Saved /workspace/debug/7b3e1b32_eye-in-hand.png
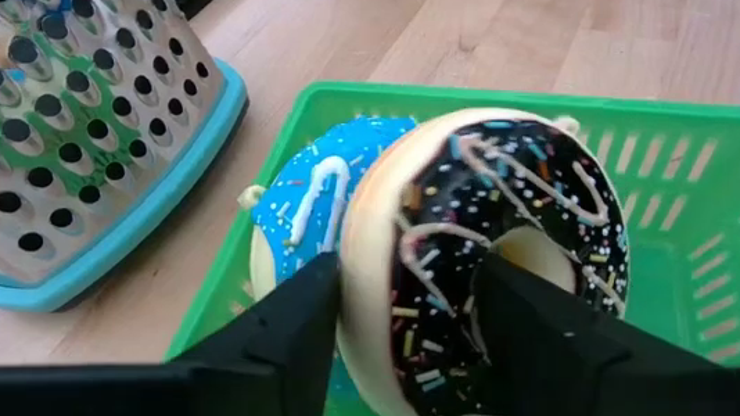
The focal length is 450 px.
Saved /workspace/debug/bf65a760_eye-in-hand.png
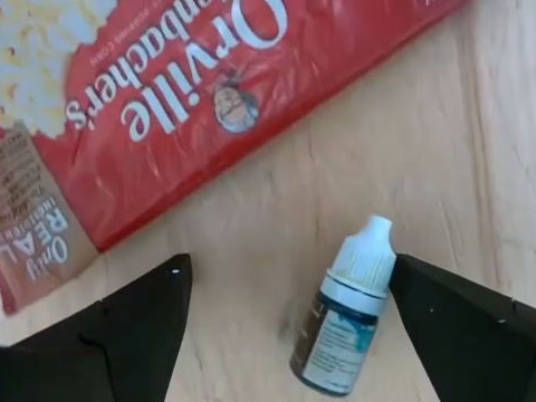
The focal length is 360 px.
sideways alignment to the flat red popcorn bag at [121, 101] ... 4.0 centimeters left
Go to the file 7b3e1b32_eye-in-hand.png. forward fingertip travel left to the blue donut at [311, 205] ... 1.2 centimeters
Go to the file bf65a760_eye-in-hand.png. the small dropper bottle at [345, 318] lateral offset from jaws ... 1.3 centimeters right
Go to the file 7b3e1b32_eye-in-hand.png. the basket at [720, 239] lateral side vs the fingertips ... right
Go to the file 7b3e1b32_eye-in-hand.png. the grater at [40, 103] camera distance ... 14.8 centimeters
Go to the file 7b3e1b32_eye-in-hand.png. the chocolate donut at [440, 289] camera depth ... 8.7 centimeters
